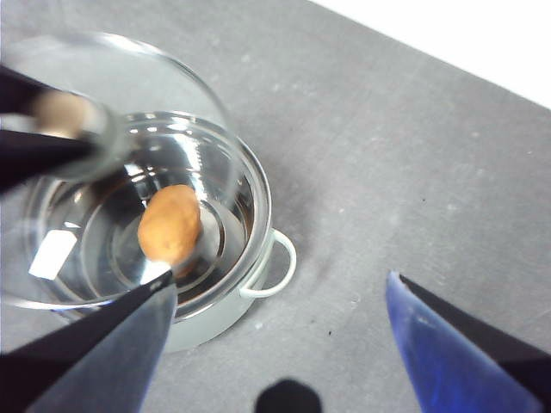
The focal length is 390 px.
* **camera depth of the surface at (185, 360):** 44 cm
* **closer one (the orange-brown potato near (170, 225), the surface at (164, 305)):** the surface at (164, 305)
* **measured depth of the pot near (263, 202):** 39 cm
* **the surface at (296, 331) camera range:** 47 cm
* **the surface at (485, 307) depth from viewpoint:** 49 cm
